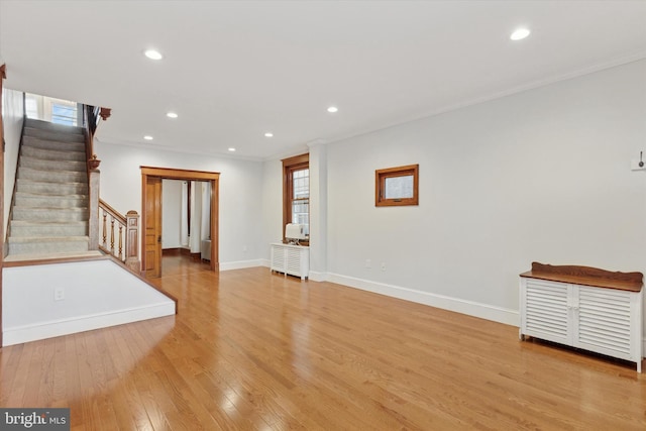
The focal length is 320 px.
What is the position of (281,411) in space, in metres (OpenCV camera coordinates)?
(-0.27, 1.25, 2.02)

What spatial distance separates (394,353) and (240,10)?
300 centimetres

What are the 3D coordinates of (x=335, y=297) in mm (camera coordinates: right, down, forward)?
(194, 1255, 4859)

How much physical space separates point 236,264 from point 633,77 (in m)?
7.09

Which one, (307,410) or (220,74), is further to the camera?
(220,74)

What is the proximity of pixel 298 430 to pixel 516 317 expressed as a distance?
2868 mm

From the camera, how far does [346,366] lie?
2.62 m

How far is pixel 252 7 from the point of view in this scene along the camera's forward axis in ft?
6.97

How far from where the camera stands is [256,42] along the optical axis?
2572 mm

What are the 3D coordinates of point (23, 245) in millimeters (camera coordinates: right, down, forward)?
(-3639, 368, 3848)

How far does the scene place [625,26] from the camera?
240cm

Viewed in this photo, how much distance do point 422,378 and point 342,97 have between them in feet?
9.95

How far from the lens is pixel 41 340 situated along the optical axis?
316cm

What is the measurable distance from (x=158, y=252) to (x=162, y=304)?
292 centimetres

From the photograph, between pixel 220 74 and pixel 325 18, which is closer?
pixel 325 18

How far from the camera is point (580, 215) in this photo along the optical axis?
3139 millimetres

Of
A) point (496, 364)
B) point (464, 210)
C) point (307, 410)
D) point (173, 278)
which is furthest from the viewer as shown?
point (173, 278)

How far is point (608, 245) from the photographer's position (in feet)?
9.80

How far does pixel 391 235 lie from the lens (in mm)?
4918

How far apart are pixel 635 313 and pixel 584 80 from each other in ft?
7.22

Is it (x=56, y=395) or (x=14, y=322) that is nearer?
(x=56, y=395)

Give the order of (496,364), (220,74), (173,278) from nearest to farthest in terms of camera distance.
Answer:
1. (496,364)
2. (220,74)
3. (173,278)

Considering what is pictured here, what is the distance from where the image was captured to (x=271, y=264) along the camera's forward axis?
705cm
